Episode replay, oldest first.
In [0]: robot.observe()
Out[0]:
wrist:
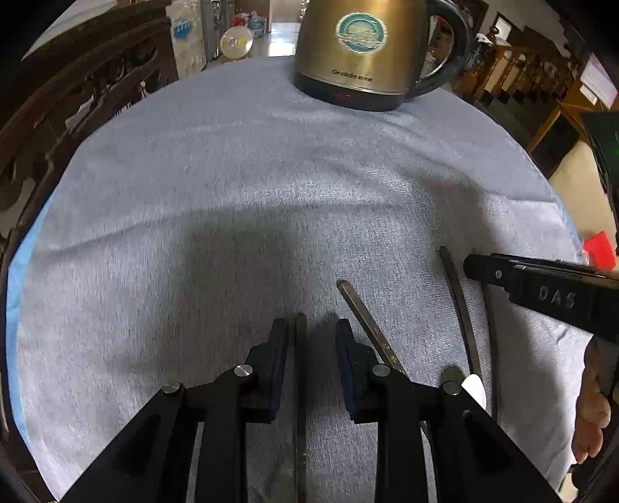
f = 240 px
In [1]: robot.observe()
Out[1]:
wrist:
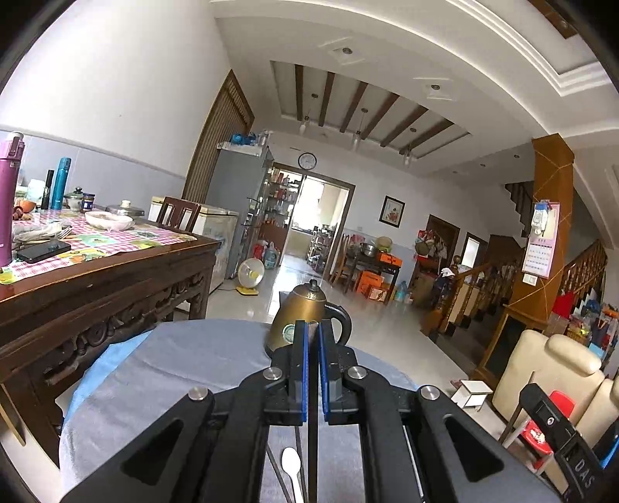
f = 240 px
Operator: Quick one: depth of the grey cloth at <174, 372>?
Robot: 415 millimeters
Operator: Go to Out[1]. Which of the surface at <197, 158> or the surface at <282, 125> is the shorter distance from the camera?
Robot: the surface at <197, 158>
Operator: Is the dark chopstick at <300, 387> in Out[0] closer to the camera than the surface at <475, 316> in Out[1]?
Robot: yes
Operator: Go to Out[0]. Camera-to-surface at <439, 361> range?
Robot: 131 millimeters
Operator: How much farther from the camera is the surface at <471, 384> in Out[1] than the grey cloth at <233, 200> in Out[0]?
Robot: 1223 millimeters
